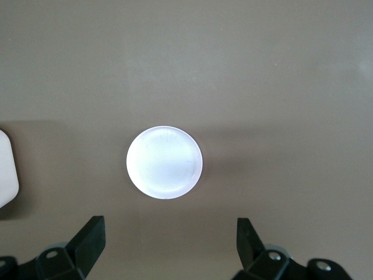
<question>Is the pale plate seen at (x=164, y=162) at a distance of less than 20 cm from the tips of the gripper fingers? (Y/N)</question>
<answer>N</answer>
